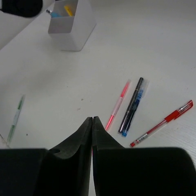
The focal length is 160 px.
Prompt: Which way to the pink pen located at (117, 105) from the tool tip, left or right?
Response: right

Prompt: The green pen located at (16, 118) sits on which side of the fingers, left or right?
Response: left

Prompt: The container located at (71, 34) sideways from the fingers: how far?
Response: left by 7.0 cm

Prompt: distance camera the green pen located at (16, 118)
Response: 45.4 cm

